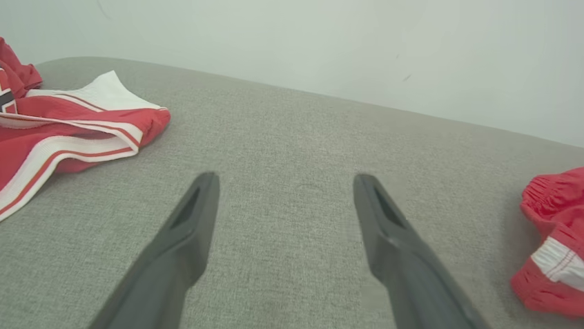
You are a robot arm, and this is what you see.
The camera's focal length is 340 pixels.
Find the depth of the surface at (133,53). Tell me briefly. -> 62.4 cm or so.
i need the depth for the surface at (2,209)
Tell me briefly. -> The depth is 20.1 cm.
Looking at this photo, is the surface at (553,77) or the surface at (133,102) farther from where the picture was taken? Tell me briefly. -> The surface at (553,77) is the more distant one.
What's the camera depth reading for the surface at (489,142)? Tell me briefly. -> Around 43.9 cm.
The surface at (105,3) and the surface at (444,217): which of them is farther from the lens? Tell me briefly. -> The surface at (105,3) is more distant.
